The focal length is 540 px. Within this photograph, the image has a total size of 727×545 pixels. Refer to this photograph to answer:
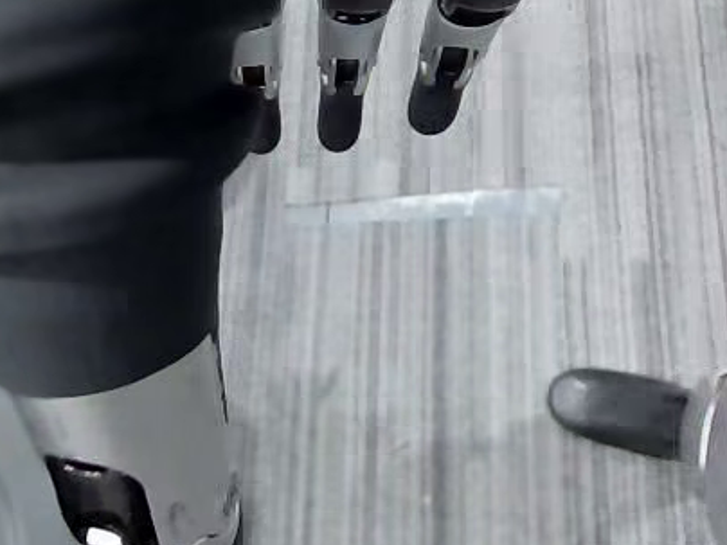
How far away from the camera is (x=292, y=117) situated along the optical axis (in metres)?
0.710

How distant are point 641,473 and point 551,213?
0.261 metres

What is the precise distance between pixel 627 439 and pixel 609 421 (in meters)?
0.021

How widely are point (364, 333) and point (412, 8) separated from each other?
0.416 meters

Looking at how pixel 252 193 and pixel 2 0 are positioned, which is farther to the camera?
pixel 252 193

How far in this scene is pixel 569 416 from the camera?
54.6cm

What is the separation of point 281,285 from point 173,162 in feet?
2.031

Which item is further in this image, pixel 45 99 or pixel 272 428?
pixel 272 428

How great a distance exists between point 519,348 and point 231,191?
1.305 feet

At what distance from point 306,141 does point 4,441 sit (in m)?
0.473

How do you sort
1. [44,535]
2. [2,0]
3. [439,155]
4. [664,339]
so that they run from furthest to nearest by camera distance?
[439,155]
[664,339]
[44,535]
[2,0]

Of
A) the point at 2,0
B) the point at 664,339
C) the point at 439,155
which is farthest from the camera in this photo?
the point at 439,155

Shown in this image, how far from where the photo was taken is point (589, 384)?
547 millimetres

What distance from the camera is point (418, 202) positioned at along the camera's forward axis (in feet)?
2.105

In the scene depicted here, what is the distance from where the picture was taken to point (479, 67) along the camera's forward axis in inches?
26.23

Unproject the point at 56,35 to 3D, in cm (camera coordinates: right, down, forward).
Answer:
(-2.2, -1.7, 3.6)

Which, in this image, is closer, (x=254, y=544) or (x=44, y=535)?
(x=44, y=535)

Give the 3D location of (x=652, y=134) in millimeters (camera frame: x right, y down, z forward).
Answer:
(290, -142, 609)

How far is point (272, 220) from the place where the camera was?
26.79 inches

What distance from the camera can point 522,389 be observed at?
0.572 metres

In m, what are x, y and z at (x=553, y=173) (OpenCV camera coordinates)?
(0.198, -0.106, 0.619)

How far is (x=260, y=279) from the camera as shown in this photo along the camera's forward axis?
66.5 cm

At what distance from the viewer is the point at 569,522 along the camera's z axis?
536mm
